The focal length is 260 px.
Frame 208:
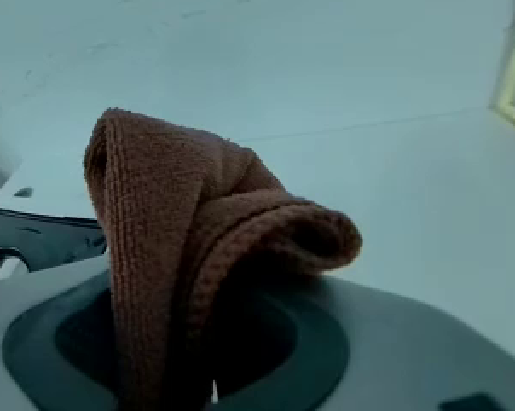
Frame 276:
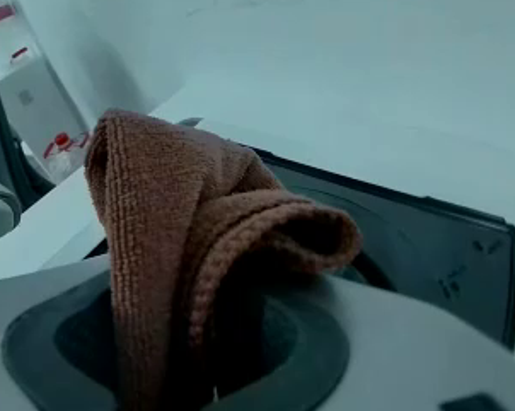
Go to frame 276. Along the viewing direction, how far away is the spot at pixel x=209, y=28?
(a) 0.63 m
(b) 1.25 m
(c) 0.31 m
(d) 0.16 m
(c)
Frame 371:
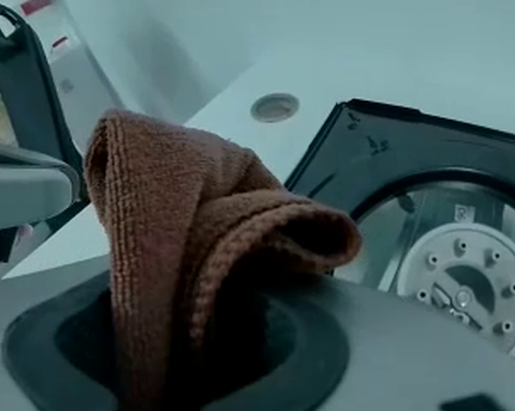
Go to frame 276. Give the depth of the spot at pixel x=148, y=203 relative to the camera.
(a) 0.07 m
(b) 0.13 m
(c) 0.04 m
(a)
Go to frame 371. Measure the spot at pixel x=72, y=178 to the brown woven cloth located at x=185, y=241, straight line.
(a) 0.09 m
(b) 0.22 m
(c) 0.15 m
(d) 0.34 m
(a)
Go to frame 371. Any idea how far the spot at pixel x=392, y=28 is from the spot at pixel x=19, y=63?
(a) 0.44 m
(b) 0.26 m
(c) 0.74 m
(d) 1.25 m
(c)
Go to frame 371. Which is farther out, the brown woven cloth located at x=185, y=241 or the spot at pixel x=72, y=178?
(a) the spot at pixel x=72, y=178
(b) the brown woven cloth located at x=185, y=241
(a)
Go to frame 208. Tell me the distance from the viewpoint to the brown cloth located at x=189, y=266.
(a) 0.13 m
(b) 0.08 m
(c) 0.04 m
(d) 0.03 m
(b)
